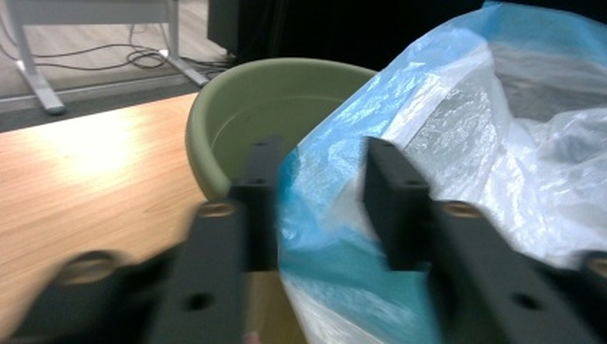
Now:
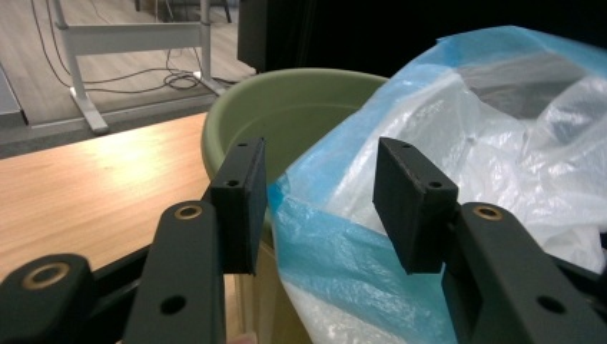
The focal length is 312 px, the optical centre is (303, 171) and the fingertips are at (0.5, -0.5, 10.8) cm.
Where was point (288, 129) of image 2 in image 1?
[273, 121]
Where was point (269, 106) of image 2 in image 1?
[255, 97]
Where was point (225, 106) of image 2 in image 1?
[211, 97]
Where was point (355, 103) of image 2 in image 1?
[342, 97]
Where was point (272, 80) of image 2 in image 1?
[258, 70]
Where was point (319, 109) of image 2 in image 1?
[306, 101]
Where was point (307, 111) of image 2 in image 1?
[293, 103]
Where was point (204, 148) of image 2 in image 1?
[188, 140]
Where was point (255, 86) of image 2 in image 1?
[241, 76]
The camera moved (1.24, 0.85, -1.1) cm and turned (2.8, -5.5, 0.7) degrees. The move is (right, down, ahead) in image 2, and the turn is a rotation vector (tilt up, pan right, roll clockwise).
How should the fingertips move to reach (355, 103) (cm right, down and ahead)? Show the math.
Same point in image 1: (342, 97)
Lens distortion: small
Without the rotation = (342, 97) rotated by (-2.8, 5.5, -0.7) degrees = (371, 111)
Parallax in x = 371 - 355 = 16 px
Pixels from centre = 371 - 303 = 68 px
Depth = (focal length × move right - pixels from centre × move ahead) / parallax = (312 × 1.24 - 68 × (-1.1)) / 16 = (386.88 - (-74.8)) / 16 = 461.68 / 16 = 28.9 cm
Right of the camera = (x - centre x) × depth / focal length = (355 - 303) × 28.9 / 312 = 4.8 cm
Down from the camera = (y - centre y) × depth / focal length = (103 - 171) × 28.9 / 312 = -6.3 cm
Offset = (right, down, depth) - fingertips = (4.8, -6.3, 28.9) - (0.5, -0.5, 10.8) = (4.3, -5.8, 18.1) cm
If I closed now, would that point be between the fingertips? no
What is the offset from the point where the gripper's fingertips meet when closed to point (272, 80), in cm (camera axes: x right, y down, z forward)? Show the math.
Same point in image 1: (258, 70)
Lens distortion: small
Without the rotation = (258, 70) rotated by (-2.8, 5.5, -0.7) degrees = (288, 88)
Parallax in x = 288 - 272 = 16 px
Pixels from centre = 288 - 303 = -15 px
Depth = (focal length × move right - pixels from centre × move ahead) / parallax = (312 × 1.24 - (-15) × (-1.1)) / 16 = (386.88 - 16.5) / 16 = 370.38 / 16 = 23.1 cm
Right of the camera = (x - centre x) × depth / focal length = (272 - 303) × 23.1 / 312 = -2.3 cm
Down from the camera = (y - centre y) × depth / focal length = (80 - 171) × 23.1 / 312 = -6.7 cm
Offset = (right, down, depth) - fingertips = (-2.3, -6.7, 23.1) - (0.5, -0.5, 10.8) = (-2.8, -6.2, 12.3) cm
If I closed now, would that point be between the fingertips? no
